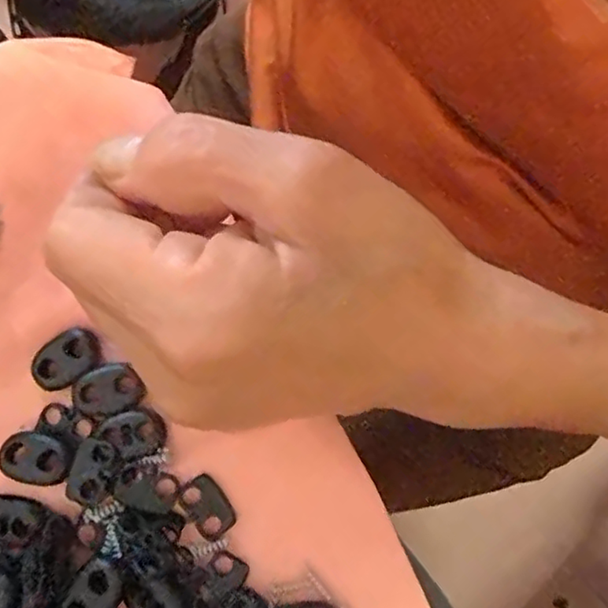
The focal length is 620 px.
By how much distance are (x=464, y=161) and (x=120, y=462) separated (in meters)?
0.197

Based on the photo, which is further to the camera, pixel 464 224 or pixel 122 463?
pixel 464 224

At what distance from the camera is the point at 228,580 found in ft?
0.589

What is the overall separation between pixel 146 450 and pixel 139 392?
0.70 inches

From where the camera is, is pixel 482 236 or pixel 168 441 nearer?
pixel 168 441

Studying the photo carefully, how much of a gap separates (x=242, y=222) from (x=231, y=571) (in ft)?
0.341

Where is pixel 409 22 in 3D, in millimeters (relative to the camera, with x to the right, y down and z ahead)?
(49, -129, 284)

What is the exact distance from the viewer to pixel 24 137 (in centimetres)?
21.5

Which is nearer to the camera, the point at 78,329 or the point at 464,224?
the point at 78,329

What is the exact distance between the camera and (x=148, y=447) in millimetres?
186

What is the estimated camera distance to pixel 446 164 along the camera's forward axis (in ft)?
0.940

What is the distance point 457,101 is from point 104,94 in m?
0.157

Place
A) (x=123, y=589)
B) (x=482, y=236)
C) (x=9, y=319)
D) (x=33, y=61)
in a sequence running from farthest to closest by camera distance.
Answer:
(x=482, y=236)
(x=33, y=61)
(x=9, y=319)
(x=123, y=589)

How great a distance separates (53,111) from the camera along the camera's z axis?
8.57 inches

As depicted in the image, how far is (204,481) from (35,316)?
0.074 m

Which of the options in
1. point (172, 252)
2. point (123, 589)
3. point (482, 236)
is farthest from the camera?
point (482, 236)

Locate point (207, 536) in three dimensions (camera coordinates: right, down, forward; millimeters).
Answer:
(-28, 69, 182)

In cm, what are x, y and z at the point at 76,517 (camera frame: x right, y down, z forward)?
(-6.6, 6.2, 17.9)

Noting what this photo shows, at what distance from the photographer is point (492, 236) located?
10.72 inches

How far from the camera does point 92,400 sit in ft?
0.621

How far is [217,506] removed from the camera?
185 millimetres

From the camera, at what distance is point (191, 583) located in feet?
0.584

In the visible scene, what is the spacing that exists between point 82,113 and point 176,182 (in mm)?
98
